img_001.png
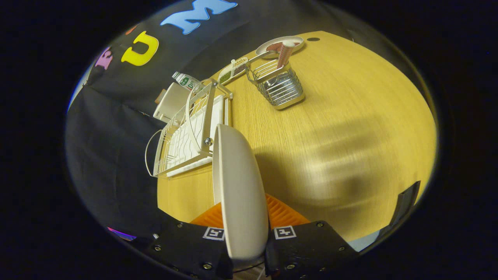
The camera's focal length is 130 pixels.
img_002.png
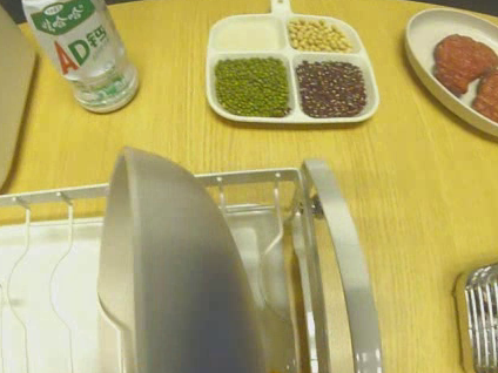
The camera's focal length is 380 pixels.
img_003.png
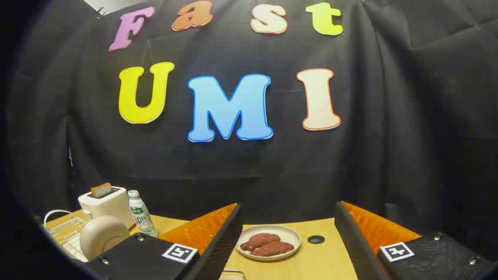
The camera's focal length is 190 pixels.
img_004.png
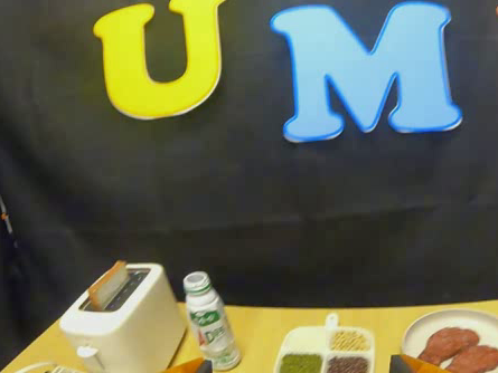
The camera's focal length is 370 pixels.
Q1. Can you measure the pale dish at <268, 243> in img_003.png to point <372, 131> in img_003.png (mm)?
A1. 628

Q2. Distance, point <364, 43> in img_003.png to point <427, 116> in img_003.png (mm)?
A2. 486

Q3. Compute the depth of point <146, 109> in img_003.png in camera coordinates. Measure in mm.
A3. 751

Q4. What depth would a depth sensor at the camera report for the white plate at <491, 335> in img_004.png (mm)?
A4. 467

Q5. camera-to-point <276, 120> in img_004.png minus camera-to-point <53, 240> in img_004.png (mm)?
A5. -187

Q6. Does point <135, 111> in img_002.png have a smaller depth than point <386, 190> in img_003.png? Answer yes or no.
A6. yes

